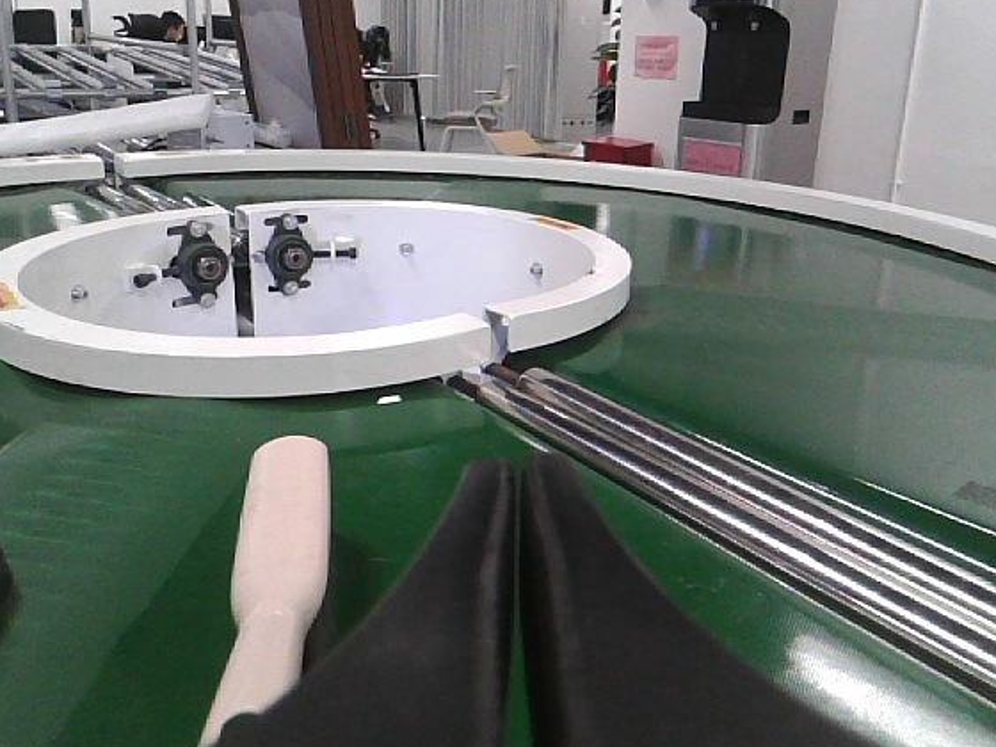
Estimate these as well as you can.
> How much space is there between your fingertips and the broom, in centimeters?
Roughly 25.8 centimeters.
